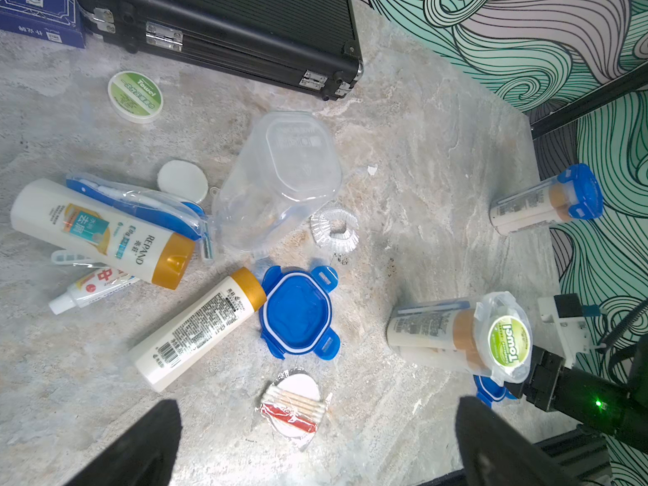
**Question:** Please estimate how far the spot at (390,381) lies from the spot at (340,232). Measure in cm. Digits only.
**Answer:** 19.2

**Question:** From where this photo was taken, how far away is the spot at (70,72), in cm? Digits only.
**Answer:** 25.3

**Question:** Ranking the spot at (560,19) and the spot at (340,232) by distance from the camera, which comes out farther?
**Answer:** spot at (560,19)

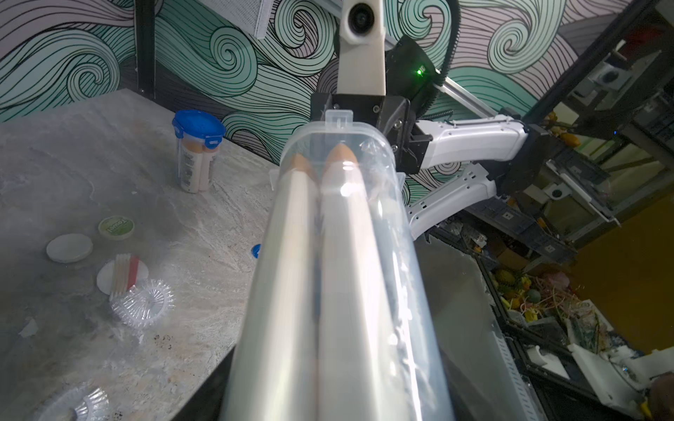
**Question:** Please estimate how far the spot at (480,269) lies from the spot at (577,25). Measure in cm. Digits only.
**Answer:** 68.7

**Question:** From where this photo was taken, how far away is the spot at (186,207), in cm? Digits only.
**Answer:** 49.1

**Question:** Ranking the spot at (325,14) and the spot at (121,348) by distance from the camera, which comes out farther?
**Answer:** spot at (325,14)

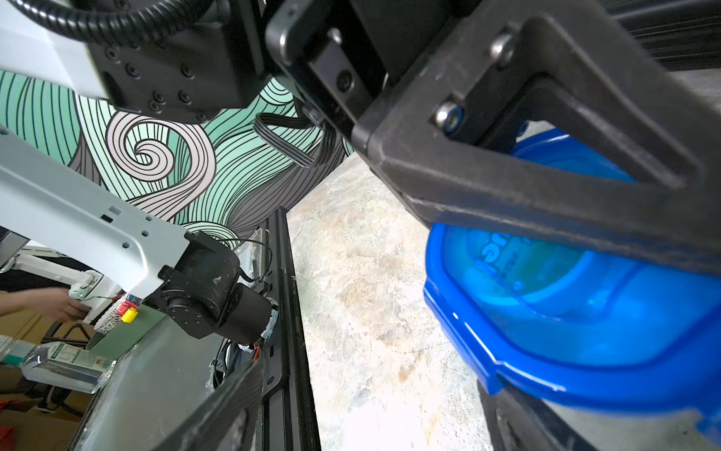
**Question:** Please estimate how far the spot at (249,143) lies from the spot at (139,121). Measure in cm. Digits only.
**Answer:** 18.5

**Question:** From where this photo was taken, how far away is the spot at (122,409), in cm? Digits only.
**Answer:** 49.2

**Question:** Ranking the spot at (539,435) and the spot at (72,198) by distance from the camera, which comes out farther?
**Answer:** spot at (72,198)

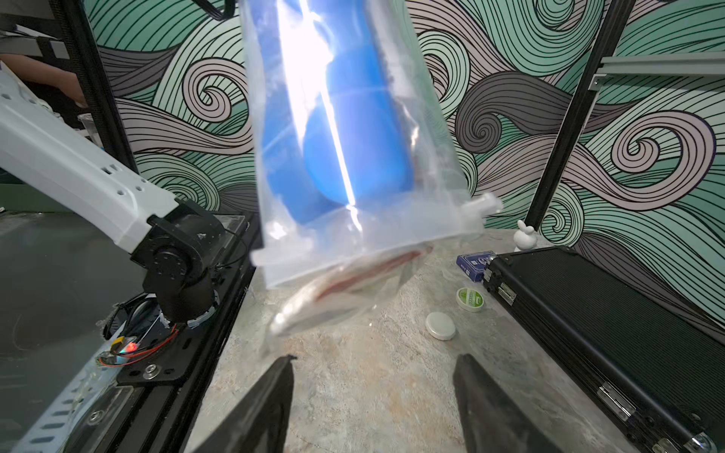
**Question:** Please estimate how far the spot at (431,30) lies from the spot at (494,125). Measure in cm. Digits only.
**Answer:** 25.6

**Question:** From where this photo was taken, how far away is the spot at (109,234), in cm? Digits only.
**Answer:** 27.3

**Question:** Ranking the spot at (119,329) and the spot at (494,125) by distance from the camera, which comes out farther?
**Answer:** spot at (494,125)

